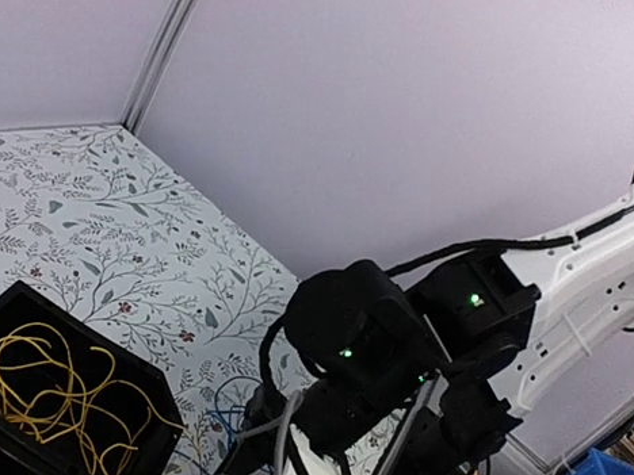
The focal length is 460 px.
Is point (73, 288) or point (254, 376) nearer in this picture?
point (73, 288)

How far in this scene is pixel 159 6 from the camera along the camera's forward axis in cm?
73.0

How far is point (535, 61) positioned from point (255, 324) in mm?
524

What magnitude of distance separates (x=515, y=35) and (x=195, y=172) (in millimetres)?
594

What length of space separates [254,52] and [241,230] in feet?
1.00

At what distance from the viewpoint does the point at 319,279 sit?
0.29 metres

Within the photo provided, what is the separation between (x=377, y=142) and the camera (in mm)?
688

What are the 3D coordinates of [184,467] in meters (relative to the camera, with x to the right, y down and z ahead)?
(-0.112, 0.199, 0.353)

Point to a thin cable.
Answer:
[279,448]

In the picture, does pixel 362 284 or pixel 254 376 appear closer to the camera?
pixel 362 284

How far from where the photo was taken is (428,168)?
665 millimetres

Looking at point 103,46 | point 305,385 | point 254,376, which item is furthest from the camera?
point 103,46

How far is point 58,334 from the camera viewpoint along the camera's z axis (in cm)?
31.6

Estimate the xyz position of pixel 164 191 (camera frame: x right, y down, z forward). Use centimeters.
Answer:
(-24.2, -7.5, 70.7)

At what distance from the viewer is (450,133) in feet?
2.10

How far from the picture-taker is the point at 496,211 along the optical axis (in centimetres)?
63.6

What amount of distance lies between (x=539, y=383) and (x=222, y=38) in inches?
28.26

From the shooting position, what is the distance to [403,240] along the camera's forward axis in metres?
0.70
